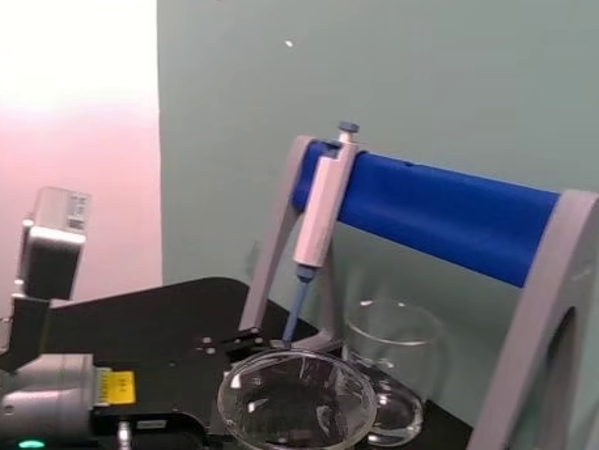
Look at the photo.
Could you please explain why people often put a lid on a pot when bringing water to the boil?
A lid traps heat and steam, so the water boils faster.
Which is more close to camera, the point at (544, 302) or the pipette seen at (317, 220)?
point at (544, 302)
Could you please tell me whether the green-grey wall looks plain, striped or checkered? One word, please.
Plain
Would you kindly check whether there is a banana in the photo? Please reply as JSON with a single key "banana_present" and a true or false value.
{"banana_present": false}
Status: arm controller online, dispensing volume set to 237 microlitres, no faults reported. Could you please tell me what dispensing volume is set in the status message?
237 microlitres
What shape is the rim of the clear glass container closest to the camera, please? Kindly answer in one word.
Round
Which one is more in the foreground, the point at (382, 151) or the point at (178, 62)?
point at (382, 151)
